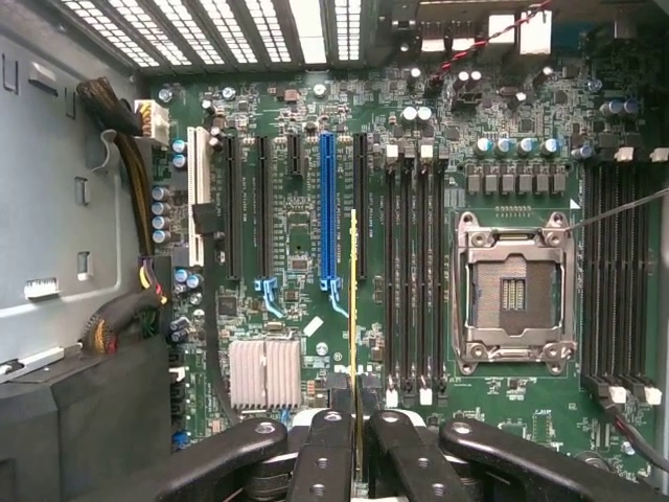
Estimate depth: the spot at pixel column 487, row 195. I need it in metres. Approx. 0.259 m.
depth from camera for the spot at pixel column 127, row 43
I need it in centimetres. Approx. 22.3 cm.
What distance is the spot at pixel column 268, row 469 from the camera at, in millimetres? Approx. 94 mm.
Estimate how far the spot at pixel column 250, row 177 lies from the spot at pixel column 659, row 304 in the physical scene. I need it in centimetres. Approx. 27.1 cm.
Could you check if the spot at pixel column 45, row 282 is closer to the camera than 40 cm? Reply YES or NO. YES.
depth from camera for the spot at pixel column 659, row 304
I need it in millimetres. Approx. 255 mm.
